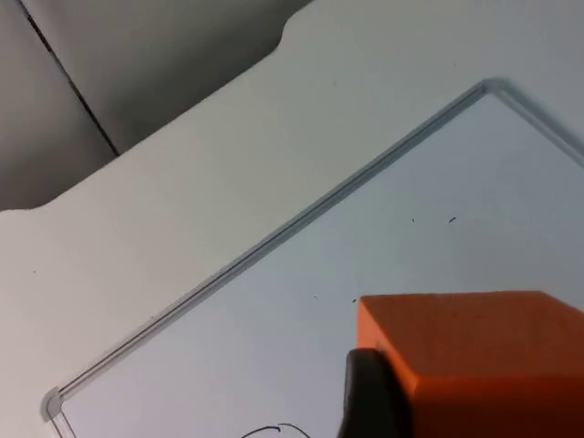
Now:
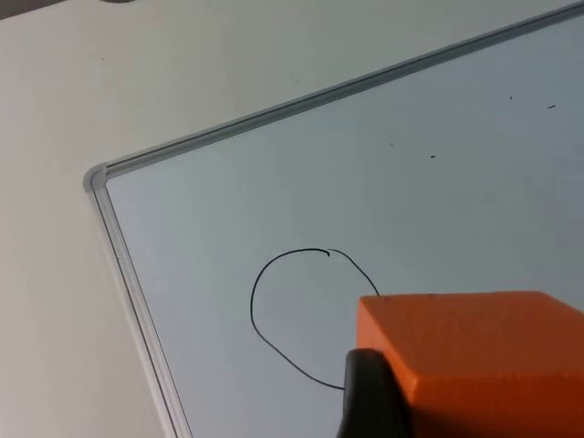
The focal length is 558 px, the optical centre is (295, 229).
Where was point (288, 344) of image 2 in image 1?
out of view
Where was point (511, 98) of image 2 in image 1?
[416, 219]
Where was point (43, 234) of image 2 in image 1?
out of view
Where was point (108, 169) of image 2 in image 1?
[60, 393]
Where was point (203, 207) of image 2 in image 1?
[155, 410]
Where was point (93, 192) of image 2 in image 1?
[51, 420]
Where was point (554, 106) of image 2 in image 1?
[455, 218]
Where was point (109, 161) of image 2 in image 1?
[60, 385]
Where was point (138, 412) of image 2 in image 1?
out of view
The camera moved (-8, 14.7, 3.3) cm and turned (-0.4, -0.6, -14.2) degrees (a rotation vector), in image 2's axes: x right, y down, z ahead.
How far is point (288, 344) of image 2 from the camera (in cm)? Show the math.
Match in image 1: out of view, so can't triangulate
Depth ≈ 43.6 cm
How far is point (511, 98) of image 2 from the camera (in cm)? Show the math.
Match in image 1: (416, 219)
Lens distortion: small
Corrected for the turn = (416, 219) rotated by (0.4, 0.6, 14.2) degrees = (421, 246)
Parallax in y = 246 - 98 = 148 px
Pixels from centre = 246 - 229 = 17 px
Depth = (focal length * move down - pixels from centre * move ahead) / parallax = (558 * 14.7 - 17 * 3.3) / 148 = (8202.6 - 56.1) / 148 = 8146.5 / 148 = 55.0 cm
